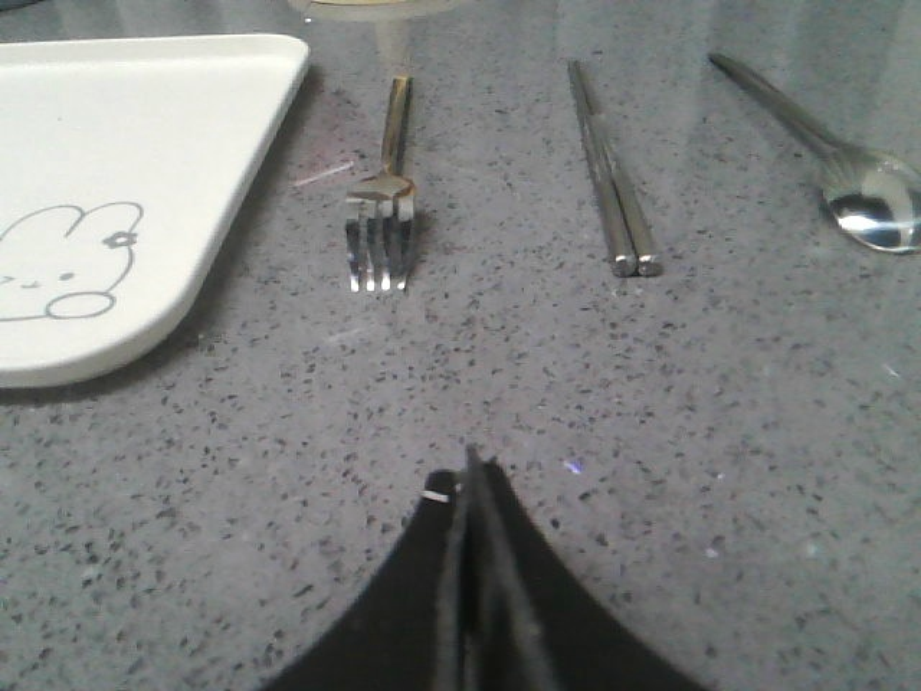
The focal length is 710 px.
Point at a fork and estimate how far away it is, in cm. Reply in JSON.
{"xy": [382, 202], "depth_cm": 22.6}
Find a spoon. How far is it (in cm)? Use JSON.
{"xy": [849, 166], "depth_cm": 25.1}
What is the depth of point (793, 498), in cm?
15.4
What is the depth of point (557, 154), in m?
0.287
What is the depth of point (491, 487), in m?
0.104
